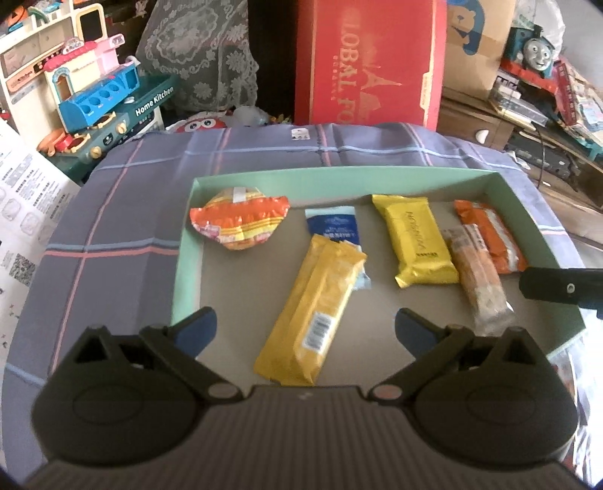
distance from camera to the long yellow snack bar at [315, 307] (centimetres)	22.3
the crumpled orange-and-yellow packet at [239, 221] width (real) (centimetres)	7.3
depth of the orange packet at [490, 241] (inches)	10.9
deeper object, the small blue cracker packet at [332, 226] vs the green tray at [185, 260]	small blue cracker packet
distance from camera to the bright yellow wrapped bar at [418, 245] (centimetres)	26.6
